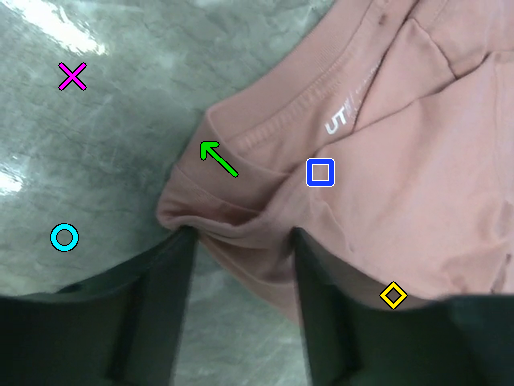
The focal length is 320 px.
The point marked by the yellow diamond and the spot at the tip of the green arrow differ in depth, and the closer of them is the point marked by the yellow diamond.
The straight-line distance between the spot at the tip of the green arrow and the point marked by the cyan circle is 0.07 metres.
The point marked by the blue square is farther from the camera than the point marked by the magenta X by 0.05 metres.
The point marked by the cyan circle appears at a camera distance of 0.13 metres.
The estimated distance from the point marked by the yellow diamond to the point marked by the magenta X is 0.13 metres.
